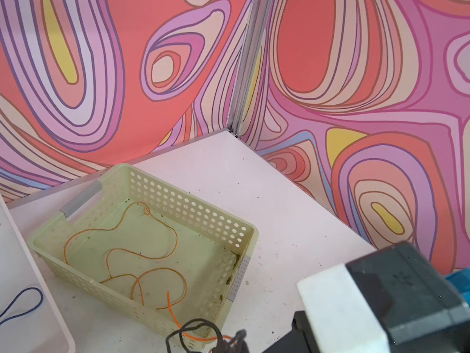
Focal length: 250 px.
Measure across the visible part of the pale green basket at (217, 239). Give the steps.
Actual size ≈ 29.9 cm
Edges: (61, 208), (236, 293)
Size in the image = √((236 - 61)² + (293 - 208)²) = 195 px
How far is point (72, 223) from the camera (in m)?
0.419
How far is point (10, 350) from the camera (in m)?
0.336
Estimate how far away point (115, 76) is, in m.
0.512
